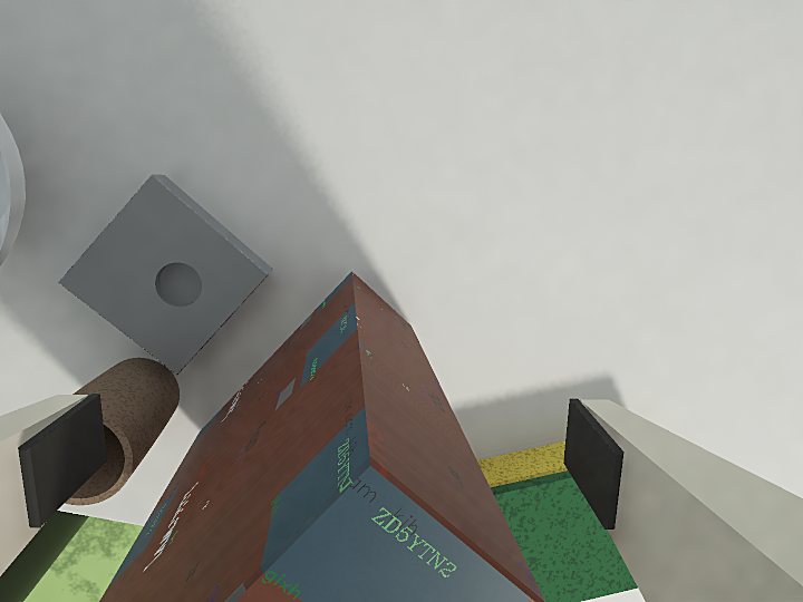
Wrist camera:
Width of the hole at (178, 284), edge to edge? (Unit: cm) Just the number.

2.0

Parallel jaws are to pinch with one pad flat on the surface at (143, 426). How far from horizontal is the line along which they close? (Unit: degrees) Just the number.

0

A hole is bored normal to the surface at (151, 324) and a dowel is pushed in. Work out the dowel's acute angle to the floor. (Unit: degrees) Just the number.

90

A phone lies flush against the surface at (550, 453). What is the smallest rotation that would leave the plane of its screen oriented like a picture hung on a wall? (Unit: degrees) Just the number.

0

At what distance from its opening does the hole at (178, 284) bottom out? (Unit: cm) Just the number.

0.6

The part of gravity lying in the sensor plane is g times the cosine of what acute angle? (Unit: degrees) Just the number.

77

